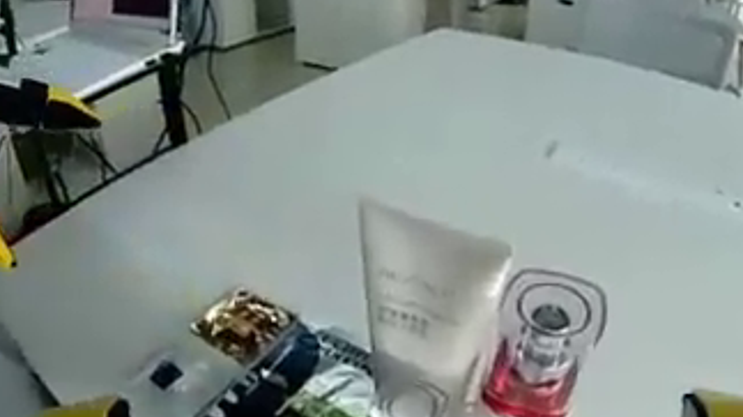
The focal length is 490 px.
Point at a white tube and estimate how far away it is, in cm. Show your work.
Pixel: (435, 279)
Opposite edges: (367, 291), (496, 318)
Size in the image = √((496 - 367)² + (318 - 291)²) = 132 px
Real size ≈ 5.1 cm
Depth = focal length · real size / size in the image = 490 · 5.1 / 132 = 18.9 cm
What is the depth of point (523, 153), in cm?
62.1
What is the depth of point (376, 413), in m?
0.178
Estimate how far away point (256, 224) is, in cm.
47.3
